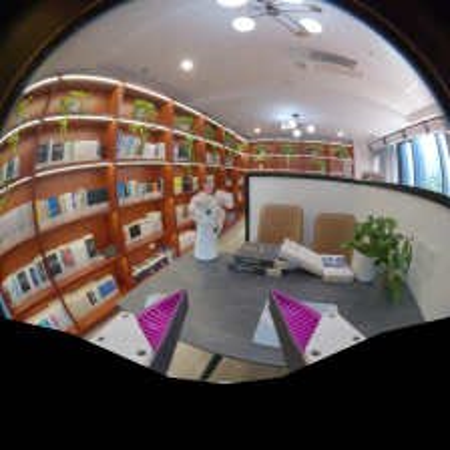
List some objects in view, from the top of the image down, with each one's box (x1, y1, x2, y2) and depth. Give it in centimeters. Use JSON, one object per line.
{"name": "green potted plant", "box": [175, 117, 195, 133], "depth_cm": 210.8}
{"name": "green potted plant", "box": [205, 123, 215, 141], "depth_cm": 277.6}
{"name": "green potted plant", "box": [281, 145, 295, 169], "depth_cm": 435.1}
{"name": "green potted plant", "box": [309, 145, 319, 157], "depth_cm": 406.0}
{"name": "green potted plant", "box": [335, 149, 348, 159], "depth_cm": 372.8}
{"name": "green potted plant", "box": [315, 161, 327, 175], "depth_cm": 407.3}
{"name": "pink flower", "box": [215, 191, 233, 209], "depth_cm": 74.0}
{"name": "brown chair", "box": [257, 205, 303, 245], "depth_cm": 155.3}
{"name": "brown chair", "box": [313, 213, 356, 263], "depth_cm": 115.8}
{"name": "white vase", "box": [195, 223, 221, 261], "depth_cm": 84.1}
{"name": "white book", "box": [279, 239, 323, 275], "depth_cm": 66.2}
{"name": "black book", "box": [233, 243, 287, 269], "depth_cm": 75.2}
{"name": "white vase", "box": [352, 249, 380, 281], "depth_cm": 53.1}
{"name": "black book", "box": [227, 259, 283, 277], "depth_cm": 71.0}
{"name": "white computer mouse", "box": [145, 293, 169, 309], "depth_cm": 50.1}
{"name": "light blue mouse pad", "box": [253, 299, 338, 348], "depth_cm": 40.0}

